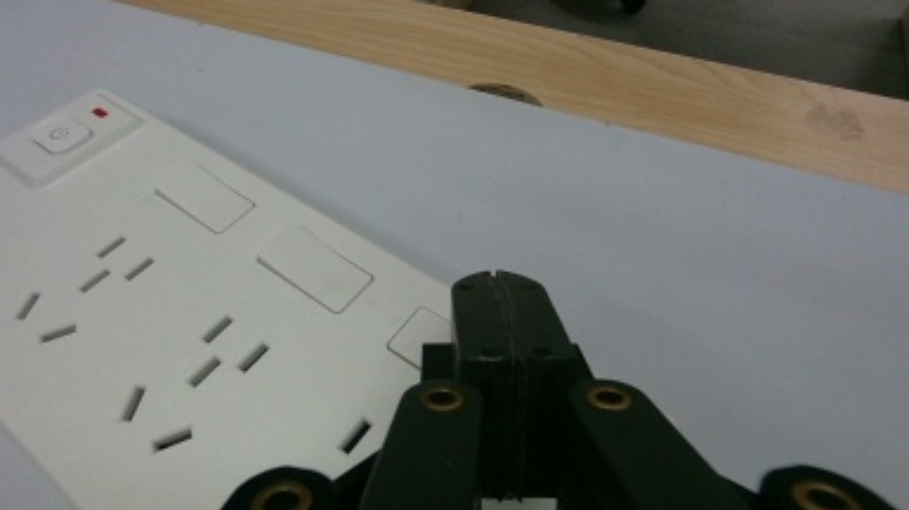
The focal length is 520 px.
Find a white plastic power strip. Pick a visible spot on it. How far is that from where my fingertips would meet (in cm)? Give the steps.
Where the fingertips would meet: at (488, 312), depth ≈ 11.2 cm
White plastic power strip: at (190, 331), depth ≈ 12.1 cm
Forward = object depth − fingertip depth = 12.1 − 11.2 = 0.9 cm
Right of the fingertips ≈ -7.0 cm
Down from the fingertips ≈ 0.5 cm
Straight-line distance = √(forward² + right² + down²) = √(0.9² + (-7.0)² + 0.5²) = 7.1 cm
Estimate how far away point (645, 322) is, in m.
0.149
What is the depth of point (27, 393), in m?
0.114
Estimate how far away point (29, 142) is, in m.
0.160
